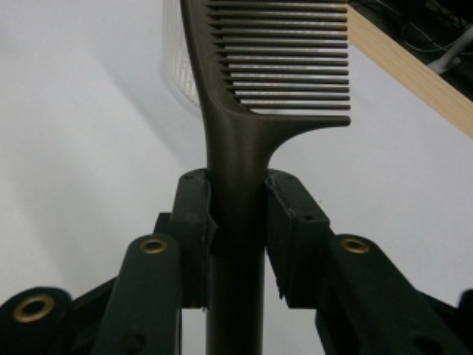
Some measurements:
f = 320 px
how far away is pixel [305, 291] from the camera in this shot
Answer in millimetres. 77 mm
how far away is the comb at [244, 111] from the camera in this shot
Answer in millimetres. 90 mm
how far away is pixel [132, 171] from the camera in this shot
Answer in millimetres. 236 mm
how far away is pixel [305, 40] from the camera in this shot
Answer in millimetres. 96 mm
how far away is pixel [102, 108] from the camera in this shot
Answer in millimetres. 258 mm
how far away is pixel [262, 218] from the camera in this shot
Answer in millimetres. 93 mm
